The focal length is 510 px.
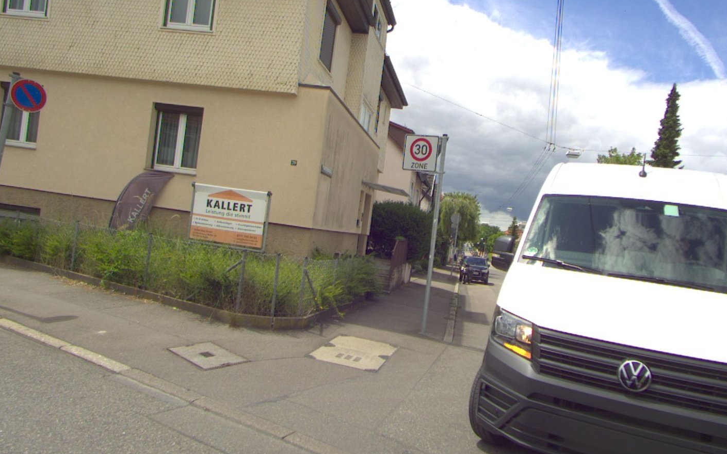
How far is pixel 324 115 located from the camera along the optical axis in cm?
1053

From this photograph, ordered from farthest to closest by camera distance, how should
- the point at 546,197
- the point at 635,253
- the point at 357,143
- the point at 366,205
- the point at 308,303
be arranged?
the point at 366,205, the point at 357,143, the point at 308,303, the point at 635,253, the point at 546,197

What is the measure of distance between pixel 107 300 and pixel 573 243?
20.9 feet

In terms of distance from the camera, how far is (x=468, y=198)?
55.4 m

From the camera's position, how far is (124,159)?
11331mm

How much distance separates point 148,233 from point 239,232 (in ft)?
4.98

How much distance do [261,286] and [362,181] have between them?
795 cm

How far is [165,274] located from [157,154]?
455 centimetres

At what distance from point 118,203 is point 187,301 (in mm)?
4660

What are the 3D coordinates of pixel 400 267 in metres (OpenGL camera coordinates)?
(1.19, -1.26, -16.27)

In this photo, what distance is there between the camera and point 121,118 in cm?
1133

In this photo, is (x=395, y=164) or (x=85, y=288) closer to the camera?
(x=85, y=288)

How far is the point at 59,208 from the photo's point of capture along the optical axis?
38.2ft

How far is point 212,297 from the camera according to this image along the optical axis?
721 centimetres

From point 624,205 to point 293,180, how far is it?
285 inches

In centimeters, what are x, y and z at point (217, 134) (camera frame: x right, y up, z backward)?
(-304, 187, -1094)

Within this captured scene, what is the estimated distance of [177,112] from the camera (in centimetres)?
1123

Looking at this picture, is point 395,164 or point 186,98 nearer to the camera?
point 186,98

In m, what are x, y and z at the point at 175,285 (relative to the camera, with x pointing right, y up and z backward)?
(-2.77, -0.83, -7.64)

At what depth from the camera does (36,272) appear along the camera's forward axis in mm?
9379

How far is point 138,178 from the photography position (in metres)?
11.1

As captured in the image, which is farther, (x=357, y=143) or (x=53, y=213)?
(x=357, y=143)

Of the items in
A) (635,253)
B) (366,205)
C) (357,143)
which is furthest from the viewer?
(366,205)
